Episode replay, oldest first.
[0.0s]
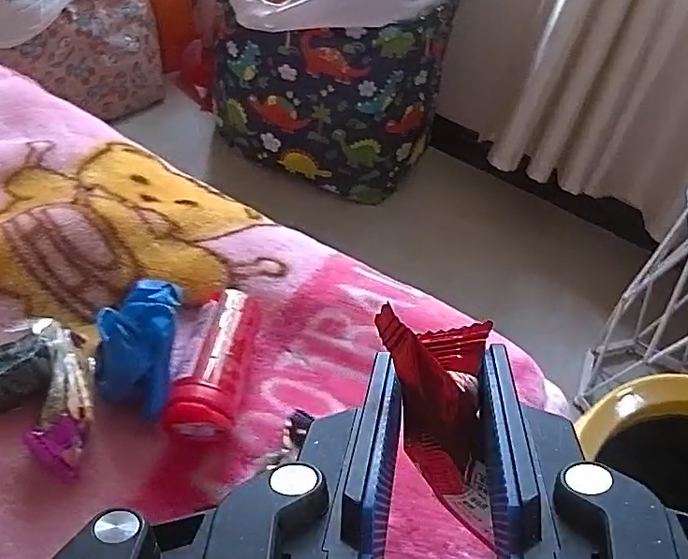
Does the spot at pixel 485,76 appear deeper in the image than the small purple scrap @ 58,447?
yes
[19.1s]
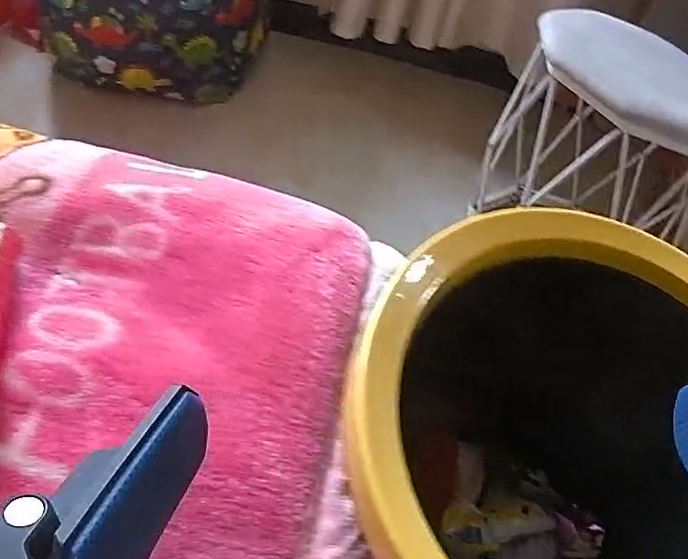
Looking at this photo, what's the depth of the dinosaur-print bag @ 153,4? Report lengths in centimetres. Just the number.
93.9
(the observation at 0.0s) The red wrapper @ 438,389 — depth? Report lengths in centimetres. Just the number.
11.1
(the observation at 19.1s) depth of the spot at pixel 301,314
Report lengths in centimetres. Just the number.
27.6
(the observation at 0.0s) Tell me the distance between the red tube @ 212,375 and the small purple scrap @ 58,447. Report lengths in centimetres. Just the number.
8.2
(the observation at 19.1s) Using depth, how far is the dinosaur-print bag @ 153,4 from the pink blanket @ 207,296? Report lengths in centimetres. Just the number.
89.0
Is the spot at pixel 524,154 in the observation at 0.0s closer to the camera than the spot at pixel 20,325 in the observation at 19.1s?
no
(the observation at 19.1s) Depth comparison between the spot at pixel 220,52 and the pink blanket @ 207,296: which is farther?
spot at pixel 220,52
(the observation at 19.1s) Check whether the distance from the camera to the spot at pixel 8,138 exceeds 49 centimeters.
no
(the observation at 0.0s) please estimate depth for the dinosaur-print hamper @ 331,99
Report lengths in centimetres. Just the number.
109.7
